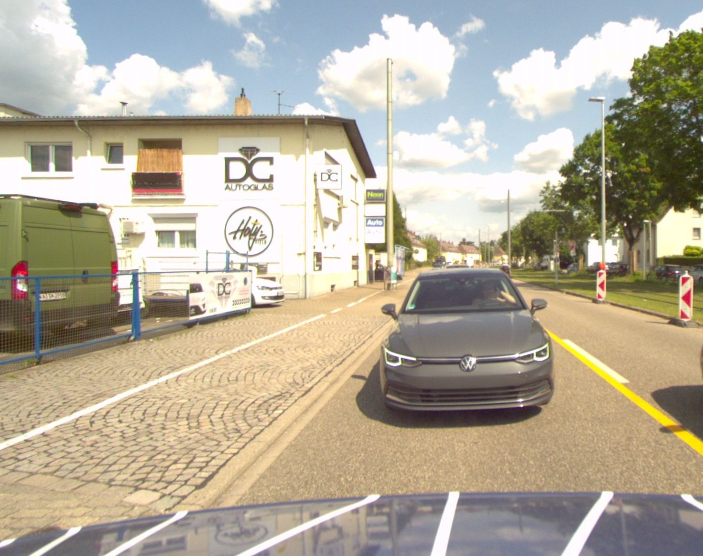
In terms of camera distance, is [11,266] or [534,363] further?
[11,266]

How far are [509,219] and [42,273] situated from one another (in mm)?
47779

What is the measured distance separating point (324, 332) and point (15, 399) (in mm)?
5655

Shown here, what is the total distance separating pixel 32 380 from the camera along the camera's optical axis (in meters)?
7.49

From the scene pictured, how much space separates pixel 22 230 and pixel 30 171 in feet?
51.5

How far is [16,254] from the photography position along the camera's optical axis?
27.7 ft

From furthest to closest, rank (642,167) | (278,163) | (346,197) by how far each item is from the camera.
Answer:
(642,167) > (346,197) > (278,163)

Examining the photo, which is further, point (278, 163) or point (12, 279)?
point (278, 163)

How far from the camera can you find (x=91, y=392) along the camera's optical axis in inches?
263

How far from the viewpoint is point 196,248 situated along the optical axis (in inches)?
798

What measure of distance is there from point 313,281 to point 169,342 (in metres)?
9.16

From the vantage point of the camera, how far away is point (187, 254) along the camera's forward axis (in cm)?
2063

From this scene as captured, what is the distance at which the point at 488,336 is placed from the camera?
4507 mm

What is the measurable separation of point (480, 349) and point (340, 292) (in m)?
19.0

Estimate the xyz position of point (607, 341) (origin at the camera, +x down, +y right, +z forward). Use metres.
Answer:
(1.29, 5.11, 8.18)

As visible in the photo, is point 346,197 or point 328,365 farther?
point 346,197

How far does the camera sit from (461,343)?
438cm

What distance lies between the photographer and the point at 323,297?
66.4ft

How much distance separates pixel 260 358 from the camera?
833cm

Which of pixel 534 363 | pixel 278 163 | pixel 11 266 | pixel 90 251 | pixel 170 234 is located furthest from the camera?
pixel 170 234

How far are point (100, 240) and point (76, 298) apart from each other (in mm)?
1205

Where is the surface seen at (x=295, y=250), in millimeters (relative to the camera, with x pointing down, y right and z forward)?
(-1137, -1991, 19279)

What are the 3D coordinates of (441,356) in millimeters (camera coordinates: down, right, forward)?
(734, 865, 4155)
